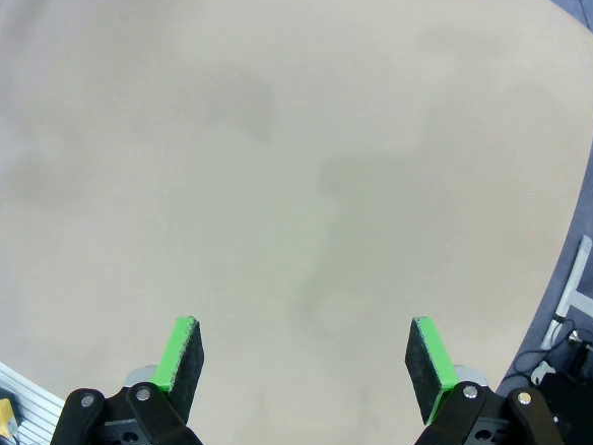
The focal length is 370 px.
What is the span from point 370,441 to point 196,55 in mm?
418

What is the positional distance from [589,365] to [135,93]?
1891mm

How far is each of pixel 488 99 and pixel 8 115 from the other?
0.485 meters

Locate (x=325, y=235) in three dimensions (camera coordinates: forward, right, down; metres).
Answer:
(0.309, 0.024, 0.011)

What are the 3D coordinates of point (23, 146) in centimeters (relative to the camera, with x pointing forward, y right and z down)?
(29.8, -28.0, -8.1)

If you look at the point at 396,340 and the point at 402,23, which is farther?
the point at 396,340

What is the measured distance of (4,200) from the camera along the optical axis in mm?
304

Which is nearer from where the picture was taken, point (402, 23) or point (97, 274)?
point (402, 23)

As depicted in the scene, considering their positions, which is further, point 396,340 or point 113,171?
point 396,340

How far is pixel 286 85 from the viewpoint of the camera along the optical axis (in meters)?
0.292

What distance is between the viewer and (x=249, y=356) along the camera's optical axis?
323mm

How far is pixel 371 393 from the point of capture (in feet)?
1.084

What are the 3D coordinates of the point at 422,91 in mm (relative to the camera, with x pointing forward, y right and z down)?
(293, 109, -115)

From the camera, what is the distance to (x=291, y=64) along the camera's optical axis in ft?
0.951

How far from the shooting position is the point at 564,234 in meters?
0.311

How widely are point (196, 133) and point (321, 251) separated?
0.146 metres

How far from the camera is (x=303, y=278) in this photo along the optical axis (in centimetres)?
31.4

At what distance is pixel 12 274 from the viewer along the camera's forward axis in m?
0.314

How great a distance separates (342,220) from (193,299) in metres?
0.149

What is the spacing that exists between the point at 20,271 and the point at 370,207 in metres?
0.366

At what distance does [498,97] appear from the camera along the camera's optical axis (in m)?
0.293
